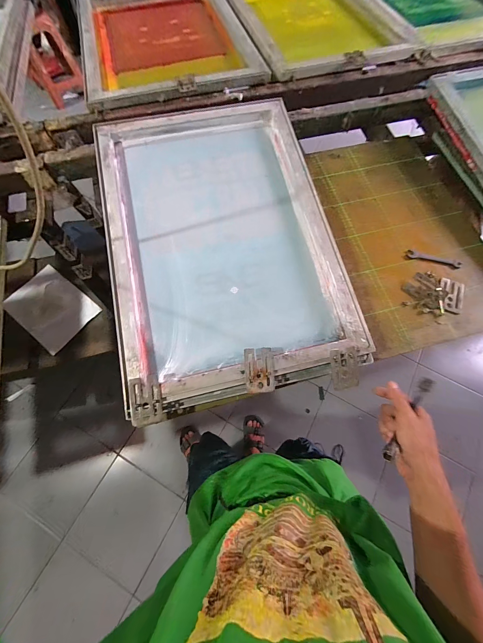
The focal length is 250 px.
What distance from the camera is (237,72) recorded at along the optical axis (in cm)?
80.0

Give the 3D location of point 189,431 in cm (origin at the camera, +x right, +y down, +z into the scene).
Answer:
(-28.3, 59.8, 137.8)

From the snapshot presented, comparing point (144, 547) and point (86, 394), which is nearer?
point (144, 547)

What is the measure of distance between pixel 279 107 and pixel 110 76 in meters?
0.613

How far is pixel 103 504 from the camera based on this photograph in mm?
1300

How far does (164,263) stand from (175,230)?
8.6 centimetres

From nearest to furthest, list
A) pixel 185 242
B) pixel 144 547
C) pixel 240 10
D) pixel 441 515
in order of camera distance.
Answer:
pixel 441 515 → pixel 185 242 → pixel 240 10 → pixel 144 547

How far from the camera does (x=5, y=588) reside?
4.076ft

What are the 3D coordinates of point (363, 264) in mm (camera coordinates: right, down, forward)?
(298, -139, 621)

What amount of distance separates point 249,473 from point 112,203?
66.7 centimetres

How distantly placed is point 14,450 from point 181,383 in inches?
63.02

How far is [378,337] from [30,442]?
71.69 inches

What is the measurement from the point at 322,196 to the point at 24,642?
6.922 ft

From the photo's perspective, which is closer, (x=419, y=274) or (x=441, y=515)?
(x=441, y=515)

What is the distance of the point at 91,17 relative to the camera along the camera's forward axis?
1.037 meters

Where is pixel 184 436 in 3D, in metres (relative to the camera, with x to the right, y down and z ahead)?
(-0.305, 0.618, 1.369)

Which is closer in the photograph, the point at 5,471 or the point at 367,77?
the point at 367,77

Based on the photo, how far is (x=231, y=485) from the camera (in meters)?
0.529

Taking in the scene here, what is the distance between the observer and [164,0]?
3.462 ft

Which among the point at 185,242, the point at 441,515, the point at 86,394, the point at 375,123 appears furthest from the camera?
the point at 86,394

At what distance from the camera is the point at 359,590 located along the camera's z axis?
22.7 cm

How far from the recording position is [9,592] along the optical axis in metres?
1.235

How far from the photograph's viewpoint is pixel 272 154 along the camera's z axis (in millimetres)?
663
